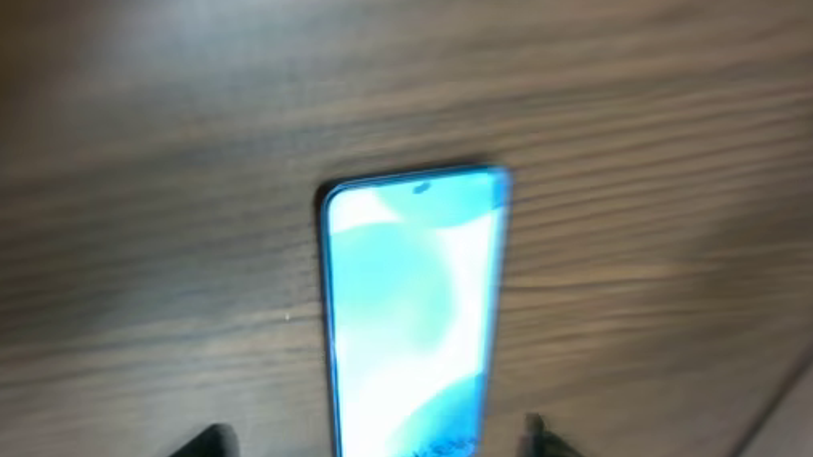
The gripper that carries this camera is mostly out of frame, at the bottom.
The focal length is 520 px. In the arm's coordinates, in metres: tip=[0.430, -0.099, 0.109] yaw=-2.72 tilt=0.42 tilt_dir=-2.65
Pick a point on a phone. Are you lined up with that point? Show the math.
Phone: at (411, 225)
Where the gripper would land: (256, 244)
Error right in the image ≈ 0.057 m
Error up in the image ≈ 0.003 m
Image right, in the arm's axes = (cos(yaw), sin(yaw)) = (cos(-2.72), sin(-2.72)) = (-0.912, -0.409)
Image up, in the arm's axes = (-sin(yaw), cos(yaw)) = (0.409, -0.912)
Move = error right × image right + error up × image up = 0.057 × (-0.912, -0.409) + 0.003 × (0.409, -0.912) = (-0.051, -0.026) m
New position = tip + move = (0.430, -0.099) + (-0.051, -0.026) = (0.379, -0.125) m
Distance to move = √((-0.051)² + (-0.026)²) = 0.057 m
Lined up (within 0.02 m)? 0.057 ≥ 0.02, so no
